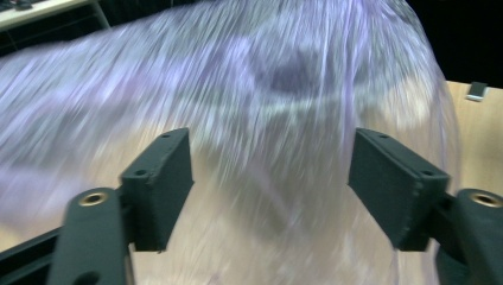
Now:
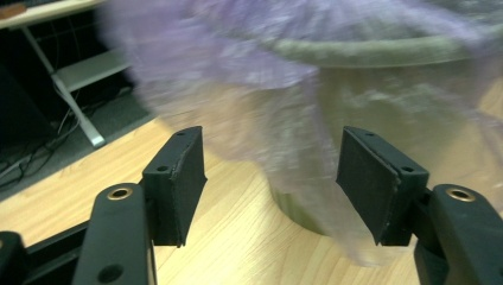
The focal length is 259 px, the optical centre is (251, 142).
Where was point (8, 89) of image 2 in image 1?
out of view
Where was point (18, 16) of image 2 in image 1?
out of view
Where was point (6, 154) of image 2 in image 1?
out of view
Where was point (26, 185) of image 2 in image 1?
out of view
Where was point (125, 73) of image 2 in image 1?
hidden
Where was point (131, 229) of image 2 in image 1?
on the gripper
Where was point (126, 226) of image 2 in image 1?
on the gripper
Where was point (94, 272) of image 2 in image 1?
on the gripper
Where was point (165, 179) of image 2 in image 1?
on the gripper
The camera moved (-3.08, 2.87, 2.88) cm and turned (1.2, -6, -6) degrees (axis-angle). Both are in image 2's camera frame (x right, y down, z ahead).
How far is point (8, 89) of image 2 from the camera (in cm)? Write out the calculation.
In image 1: out of view, so can't triangulate
Depth by eye ≈ 124.7 cm
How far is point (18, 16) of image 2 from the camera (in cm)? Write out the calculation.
In image 1: out of view, so can't triangulate
Depth by eye ≈ 107.2 cm
